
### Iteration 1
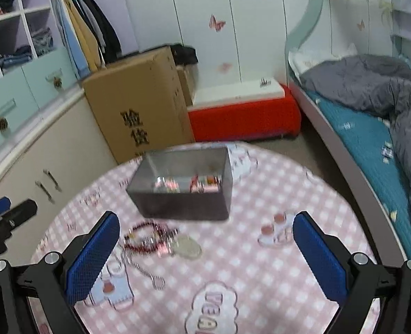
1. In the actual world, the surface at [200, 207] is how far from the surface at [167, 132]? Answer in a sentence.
The direct distance between the surface at [200, 207] and the surface at [167, 132] works out to 0.875 m.
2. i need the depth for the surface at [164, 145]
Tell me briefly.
The depth at the surface at [164, 145] is 1.167 m.

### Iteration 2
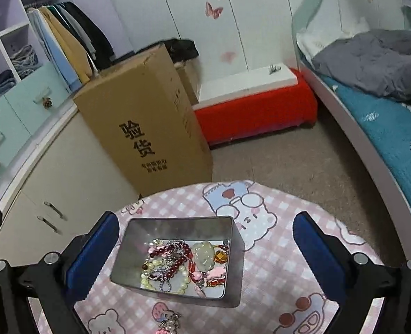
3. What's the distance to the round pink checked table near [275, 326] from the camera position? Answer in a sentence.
The round pink checked table near [275, 326] has a depth from the camera of 0.180 m.
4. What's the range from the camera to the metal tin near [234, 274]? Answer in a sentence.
The picture puts the metal tin near [234, 274] at a depth of 0.206 m.
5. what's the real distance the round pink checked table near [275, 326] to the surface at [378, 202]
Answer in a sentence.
A string stretched from the round pink checked table near [275, 326] to the surface at [378, 202] would measure 1.038 m.
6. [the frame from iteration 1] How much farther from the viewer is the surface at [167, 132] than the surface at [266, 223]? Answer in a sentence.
The surface at [167, 132] is more remote from the camera than the surface at [266, 223] by 0.823 m.
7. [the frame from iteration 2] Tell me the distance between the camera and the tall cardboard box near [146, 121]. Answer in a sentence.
The tall cardboard box near [146, 121] is at a depth of 0.933 m.
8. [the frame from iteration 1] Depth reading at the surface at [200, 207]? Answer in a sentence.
Looking through the camera, the surface at [200, 207] is about 0.290 m away.
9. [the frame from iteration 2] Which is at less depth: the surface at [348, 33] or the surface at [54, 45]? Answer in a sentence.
In the comparison between the surface at [348, 33] and the surface at [54, 45], the closer to the camera is the surface at [54, 45].
